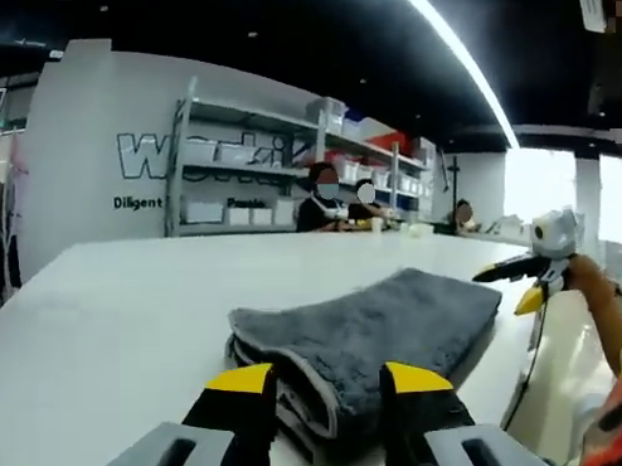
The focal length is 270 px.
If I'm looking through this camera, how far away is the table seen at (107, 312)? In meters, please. Around 0.276 meters.
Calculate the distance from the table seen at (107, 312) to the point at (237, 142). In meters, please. About 2.933 meters, straight-line.
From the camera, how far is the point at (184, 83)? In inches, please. 93.2 inches from the camera.
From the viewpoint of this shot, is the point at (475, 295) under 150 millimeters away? no
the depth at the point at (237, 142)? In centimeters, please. I'd estimate 290.9 centimeters.
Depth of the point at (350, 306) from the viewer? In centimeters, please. Maybe 28.3 centimeters.
